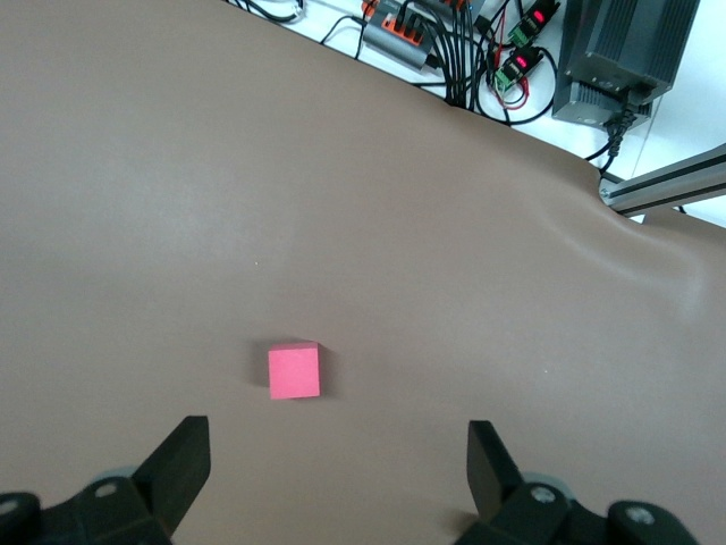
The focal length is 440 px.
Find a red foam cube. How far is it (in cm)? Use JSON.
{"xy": [294, 372], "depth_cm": 53.3}
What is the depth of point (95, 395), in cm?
56.9
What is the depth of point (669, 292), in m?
0.644
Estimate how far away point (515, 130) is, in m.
0.636
